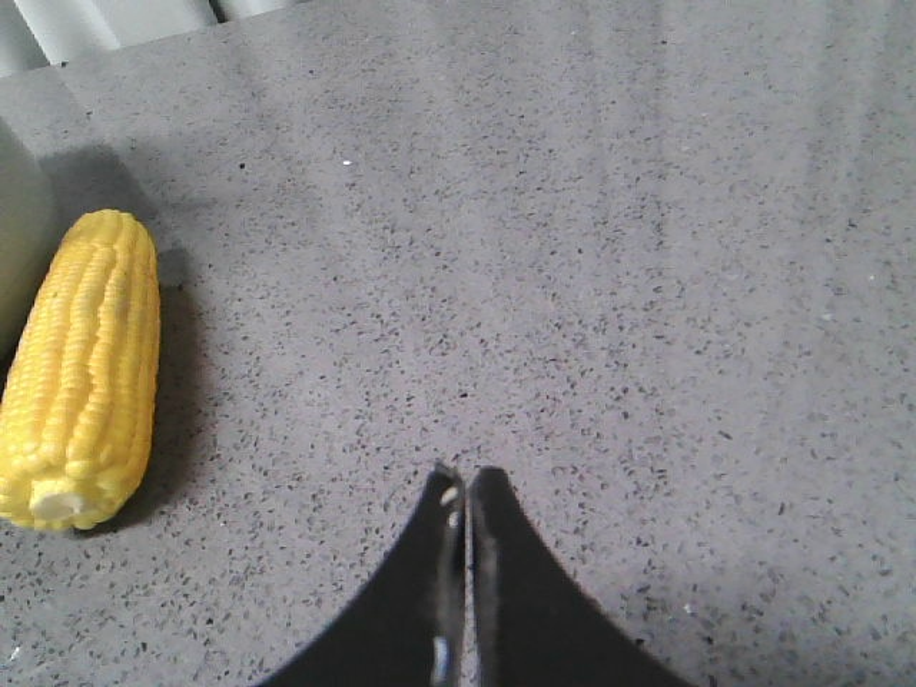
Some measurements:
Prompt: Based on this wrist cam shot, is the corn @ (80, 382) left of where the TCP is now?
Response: yes

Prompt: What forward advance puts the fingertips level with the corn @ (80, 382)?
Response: Depth-wise, along the approach, the corn @ (80, 382) lies in front of the fingers by 4.7 inches.

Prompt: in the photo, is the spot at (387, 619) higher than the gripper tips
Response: No.

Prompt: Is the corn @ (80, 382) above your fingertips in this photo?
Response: Yes.

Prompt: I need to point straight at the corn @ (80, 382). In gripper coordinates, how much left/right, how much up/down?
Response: In the end effector's frame, pointing the fingers straight at the corn @ (80, 382) calls for a shift of 5.0 inches to the left and 1.2 inches down.

